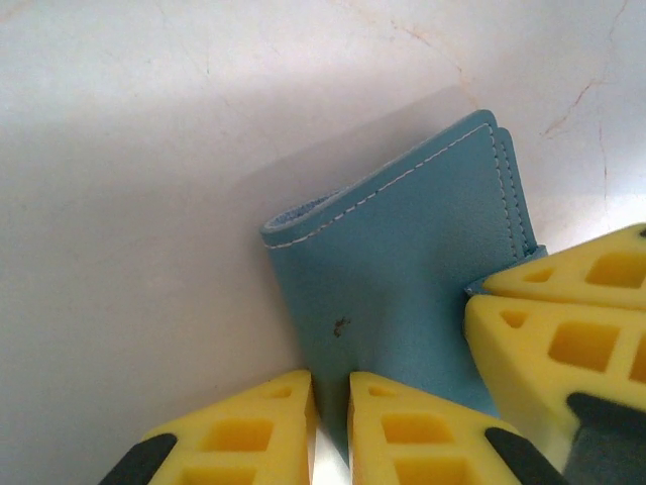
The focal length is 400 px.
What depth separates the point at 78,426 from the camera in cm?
6.9

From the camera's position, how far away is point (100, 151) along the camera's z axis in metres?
0.067

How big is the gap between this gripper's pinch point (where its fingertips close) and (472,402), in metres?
0.042

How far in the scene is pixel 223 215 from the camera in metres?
0.079

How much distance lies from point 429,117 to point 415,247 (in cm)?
3.8

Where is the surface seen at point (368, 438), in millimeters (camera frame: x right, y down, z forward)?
(7, 31, 62)

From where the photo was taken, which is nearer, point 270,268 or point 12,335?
point 12,335

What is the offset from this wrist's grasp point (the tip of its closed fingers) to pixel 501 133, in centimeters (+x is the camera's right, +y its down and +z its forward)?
(4.2, -6.1, 0.4)

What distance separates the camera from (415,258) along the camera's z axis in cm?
8.9

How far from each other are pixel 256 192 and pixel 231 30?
0.031 m

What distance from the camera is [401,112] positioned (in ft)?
0.325

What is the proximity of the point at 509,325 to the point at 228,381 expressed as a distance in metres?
0.060

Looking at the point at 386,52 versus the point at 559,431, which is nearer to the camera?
the point at 559,431

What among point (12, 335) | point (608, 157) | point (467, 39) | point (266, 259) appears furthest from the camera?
point (608, 157)

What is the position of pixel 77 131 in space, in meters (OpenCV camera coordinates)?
(-0.041, -0.018, 0.065)

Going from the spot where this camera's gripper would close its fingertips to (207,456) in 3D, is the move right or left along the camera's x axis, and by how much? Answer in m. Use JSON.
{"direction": "left", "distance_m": 0.019}

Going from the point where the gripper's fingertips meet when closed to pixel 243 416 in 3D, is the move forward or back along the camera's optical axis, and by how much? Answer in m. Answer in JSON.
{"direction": "back", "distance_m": 0.023}

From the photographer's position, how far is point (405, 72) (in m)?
0.099

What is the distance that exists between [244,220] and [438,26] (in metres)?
0.073

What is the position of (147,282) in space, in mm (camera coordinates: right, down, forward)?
(-32, 7, 73)

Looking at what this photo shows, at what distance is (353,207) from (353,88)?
0.031 m

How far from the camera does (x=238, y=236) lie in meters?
0.081

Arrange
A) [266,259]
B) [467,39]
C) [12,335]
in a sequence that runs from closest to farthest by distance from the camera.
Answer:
[12,335] → [266,259] → [467,39]

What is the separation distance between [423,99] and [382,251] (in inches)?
1.78

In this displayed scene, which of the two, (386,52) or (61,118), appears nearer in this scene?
(61,118)

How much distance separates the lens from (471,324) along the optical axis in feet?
0.312

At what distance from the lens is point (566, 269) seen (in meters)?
0.089
